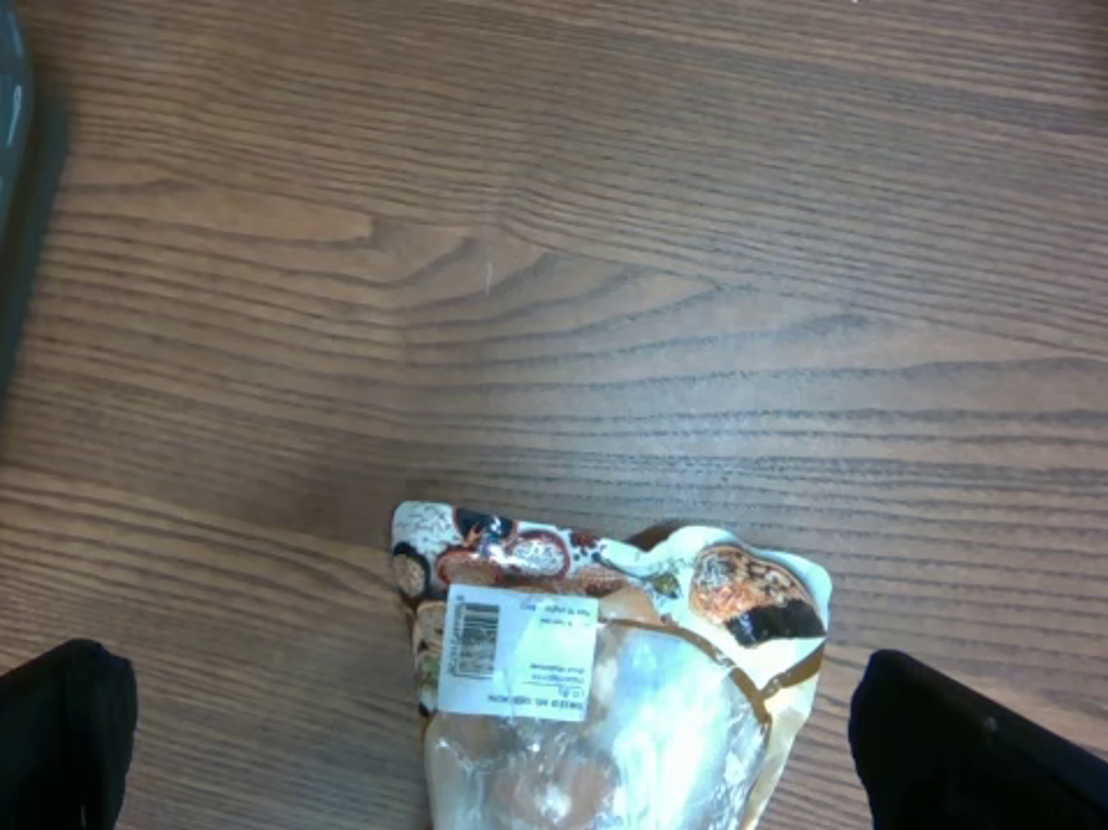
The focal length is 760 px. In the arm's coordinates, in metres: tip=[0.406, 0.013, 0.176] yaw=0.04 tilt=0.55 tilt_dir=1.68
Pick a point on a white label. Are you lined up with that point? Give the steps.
White label: pixel (518, 636)
Spot straight below the gripper: (500, 566)
Offset right in the picture ≈ 0.006 m
Offset up in the picture ≈ -0.021 m
Picture right, in the arm's axes = (cos(yaw), sin(yaw)) = (cos(0.04), sin(0.04)) = (0.999, 0.040)
Picture up, in the arm's axes = (-sin(yaw), cos(yaw)) = (-0.040, 0.999)
Move = offset right · picture right + offset up · picture up = 0.006 · (0.999, 0.040) + (-0.021) · (-0.040, 0.999) = (0.007, -0.021) m
Target = tip + move = (0.406, 0.013) + (0.007, -0.021) = (0.413, -0.008) m
Distance to move = √(0.007² + (-0.021)²) = 0.022 m
Lined up (within 0.02 m)? 0.022 ≥ 0.02, so no
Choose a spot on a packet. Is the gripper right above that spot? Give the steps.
Packet: pixel (615, 659)
Spot straight below the gripper: (500, 566)
Offset right in the picture ≈ 0.038 m
Offset up in the picture ≈ -0.030 m
Picture right, in the arm's axes = (cos(yaw), sin(yaw)) = (cos(0.04), sin(0.04)) = (0.999, 0.040)
Picture up, in the arm's axes = (-sin(yaw), cos(yaw)) = (-0.040, 0.999)
Move = offset right · picture right + offset up · picture up = 0.038 · (0.999, 0.040) + (-0.030) · (-0.040, 0.999) = (0.039, -0.028) m
Target = tip + move = (0.406, 0.013) + (0.039, -0.028) = (0.445, -0.015) m
Distance to move = √(0.039² + (-0.028)²) = 0.048 m
Lined up (within 0.02 m)? 0.048 ≥ 0.02, so no
